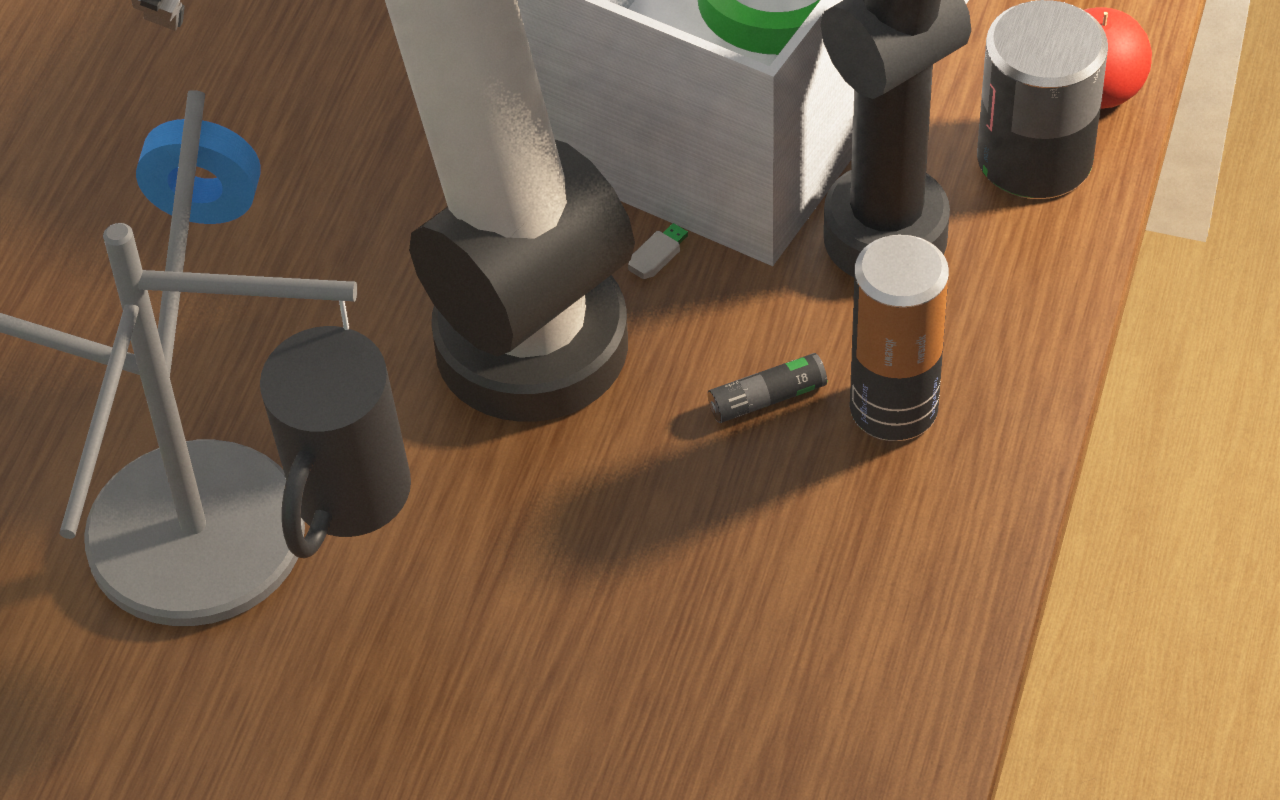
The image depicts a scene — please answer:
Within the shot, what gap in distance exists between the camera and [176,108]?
197.5 cm

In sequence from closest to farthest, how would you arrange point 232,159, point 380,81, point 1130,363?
point 232,159, point 380,81, point 1130,363

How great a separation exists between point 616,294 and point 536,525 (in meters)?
0.157

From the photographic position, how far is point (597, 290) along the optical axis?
1.823 metres

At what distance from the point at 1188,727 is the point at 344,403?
1111 millimetres

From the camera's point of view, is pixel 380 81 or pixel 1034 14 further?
pixel 380 81

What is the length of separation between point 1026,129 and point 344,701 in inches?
21.61

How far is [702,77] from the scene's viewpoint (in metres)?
1.777

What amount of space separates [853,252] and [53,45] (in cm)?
57.0

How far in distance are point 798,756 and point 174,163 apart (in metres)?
0.483

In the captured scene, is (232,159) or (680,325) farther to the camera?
(680,325)

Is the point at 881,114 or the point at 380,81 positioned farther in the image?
the point at 380,81

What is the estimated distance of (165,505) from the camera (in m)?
1.761

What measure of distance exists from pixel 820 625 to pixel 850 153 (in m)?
0.356

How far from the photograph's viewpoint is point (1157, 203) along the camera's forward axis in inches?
108.33

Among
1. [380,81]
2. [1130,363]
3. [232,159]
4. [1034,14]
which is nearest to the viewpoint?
[232,159]

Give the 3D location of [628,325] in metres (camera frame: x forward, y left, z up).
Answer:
(1.850, 0.007, 0.046)

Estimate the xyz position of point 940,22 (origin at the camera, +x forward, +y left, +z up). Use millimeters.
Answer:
(1715, -171, 215)

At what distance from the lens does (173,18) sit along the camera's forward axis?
74.15 inches

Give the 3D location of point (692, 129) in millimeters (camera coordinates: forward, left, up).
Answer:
(1819, -32, 164)

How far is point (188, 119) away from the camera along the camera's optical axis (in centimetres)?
168.2

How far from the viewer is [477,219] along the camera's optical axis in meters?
1.711

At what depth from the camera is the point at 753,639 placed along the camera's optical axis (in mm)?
1707
